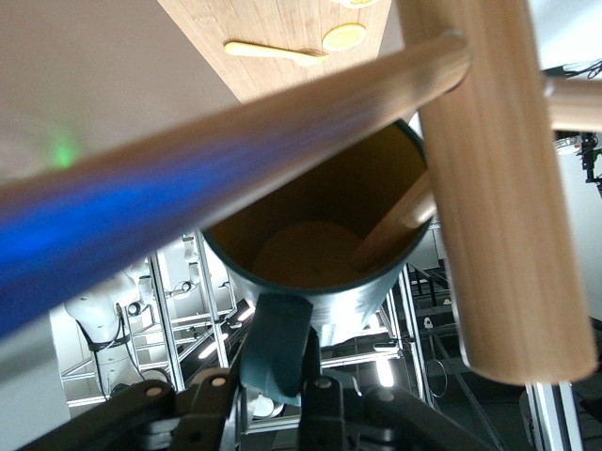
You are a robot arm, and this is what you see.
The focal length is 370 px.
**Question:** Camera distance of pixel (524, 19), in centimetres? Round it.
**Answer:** Approximately 7 cm.

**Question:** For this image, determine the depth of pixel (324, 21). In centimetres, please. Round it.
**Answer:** 43 cm or so.

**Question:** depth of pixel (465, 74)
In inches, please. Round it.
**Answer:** About 3 in.

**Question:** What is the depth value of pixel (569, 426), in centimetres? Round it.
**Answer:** The depth is 46 cm.

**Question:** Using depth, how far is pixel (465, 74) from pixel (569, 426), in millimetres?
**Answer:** Close to 573 mm.

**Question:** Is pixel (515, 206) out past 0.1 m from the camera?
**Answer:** Nope.

